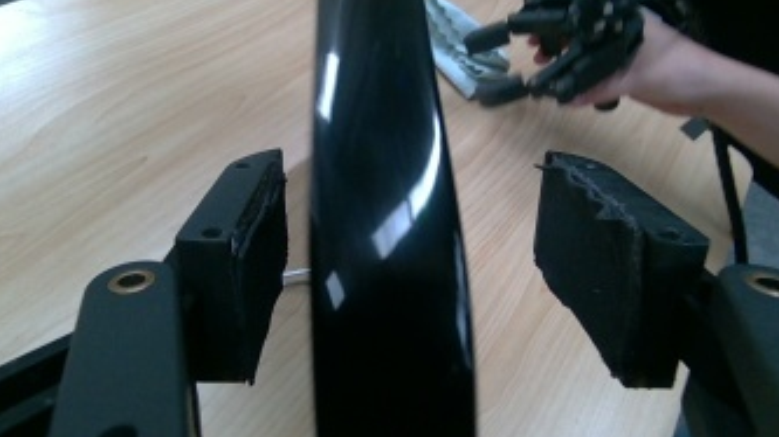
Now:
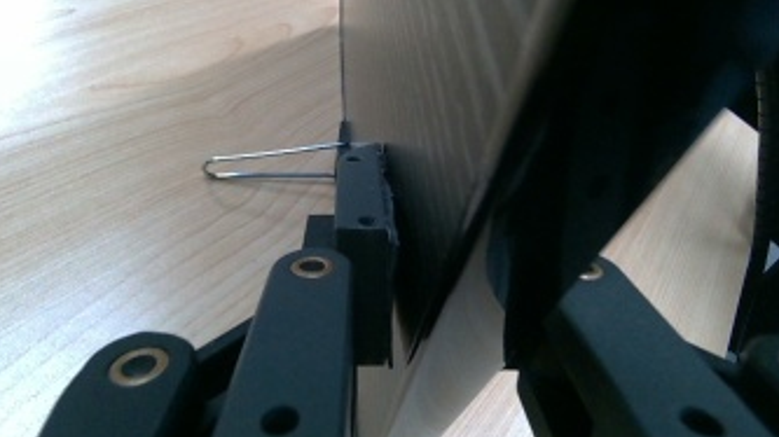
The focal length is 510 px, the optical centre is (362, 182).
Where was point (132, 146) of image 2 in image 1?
hidden
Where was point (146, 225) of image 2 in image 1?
hidden
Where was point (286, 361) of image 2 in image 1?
on the gripper
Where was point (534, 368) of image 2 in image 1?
on the gripper
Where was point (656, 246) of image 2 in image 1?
hidden
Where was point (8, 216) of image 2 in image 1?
hidden
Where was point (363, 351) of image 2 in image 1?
on the gripper
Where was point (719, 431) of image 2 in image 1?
on the gripper
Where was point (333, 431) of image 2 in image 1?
on the gripper
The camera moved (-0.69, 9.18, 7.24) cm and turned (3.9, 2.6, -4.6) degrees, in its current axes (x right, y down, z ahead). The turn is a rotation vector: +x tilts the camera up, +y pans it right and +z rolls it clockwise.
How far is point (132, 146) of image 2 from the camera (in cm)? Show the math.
In image 1: hidden, so can't triangulate
Depth ≈ 24.9 cm
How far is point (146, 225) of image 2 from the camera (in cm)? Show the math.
In image 1: hidden, so can't triangulate
Depth ≈ 22.8 cm
